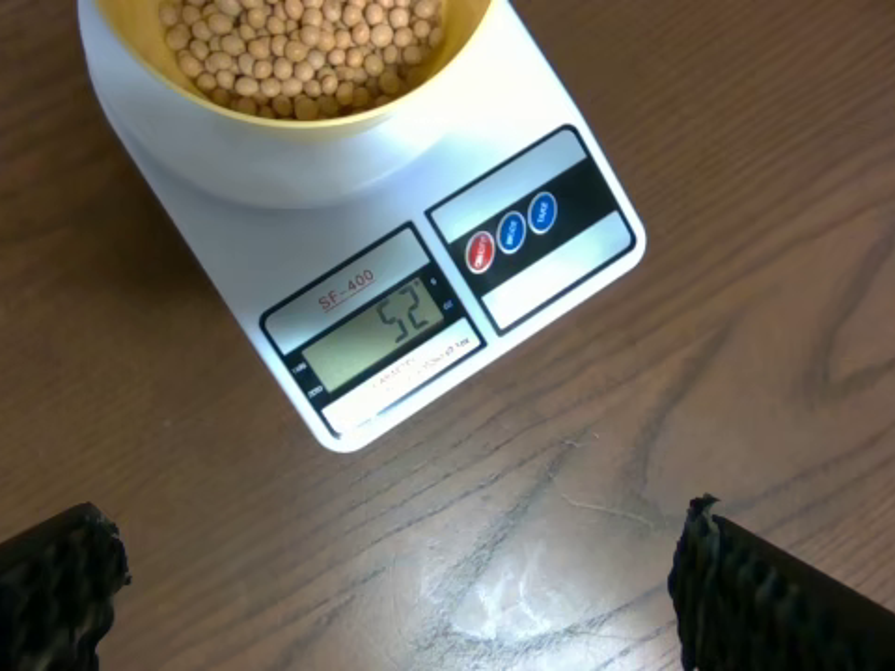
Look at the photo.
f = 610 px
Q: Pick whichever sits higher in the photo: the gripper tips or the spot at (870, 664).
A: the gripper tips
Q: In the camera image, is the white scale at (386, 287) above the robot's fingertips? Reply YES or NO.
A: YES
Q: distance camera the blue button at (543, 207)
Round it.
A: approx. 23cm
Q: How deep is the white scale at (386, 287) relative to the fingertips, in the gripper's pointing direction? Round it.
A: approx. 14cm
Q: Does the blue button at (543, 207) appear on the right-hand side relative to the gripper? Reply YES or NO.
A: YES
